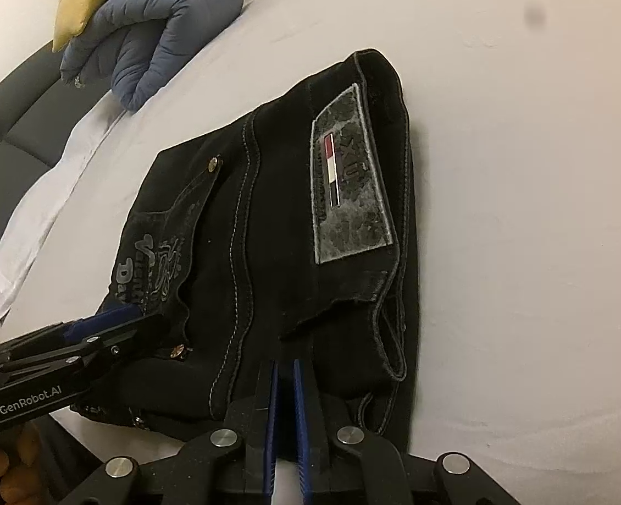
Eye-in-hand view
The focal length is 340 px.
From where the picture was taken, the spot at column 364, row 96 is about 162 mm away.
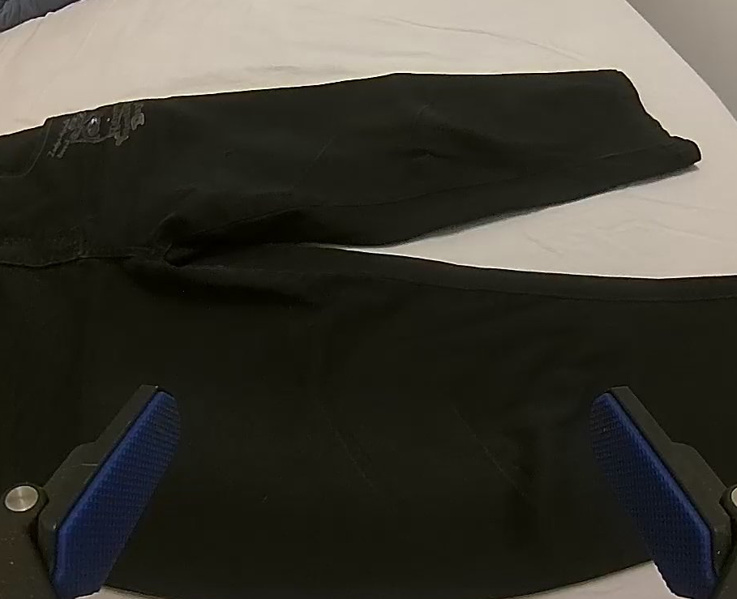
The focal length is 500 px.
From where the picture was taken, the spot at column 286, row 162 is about 458 mm away.
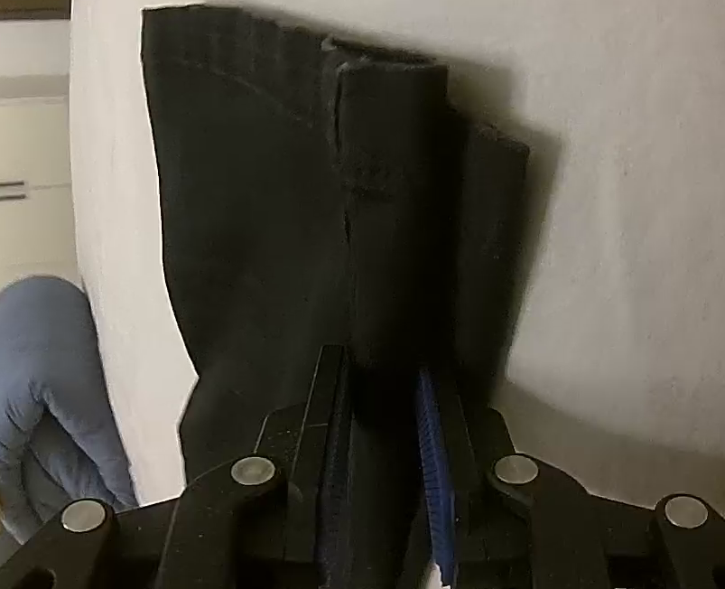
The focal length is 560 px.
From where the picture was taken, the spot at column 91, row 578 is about 62 mm away.
